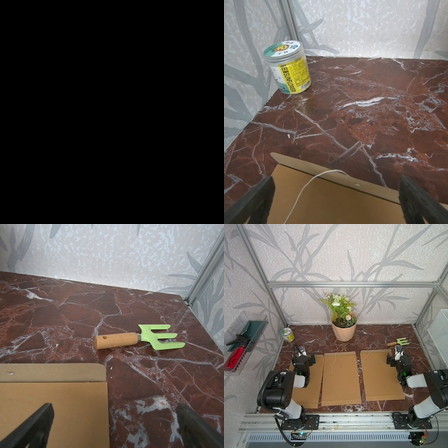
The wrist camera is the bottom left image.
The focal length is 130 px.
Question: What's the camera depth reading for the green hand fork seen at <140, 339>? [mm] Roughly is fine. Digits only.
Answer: 243

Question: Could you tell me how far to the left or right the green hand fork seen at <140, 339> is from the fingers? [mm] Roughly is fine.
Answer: right by 50

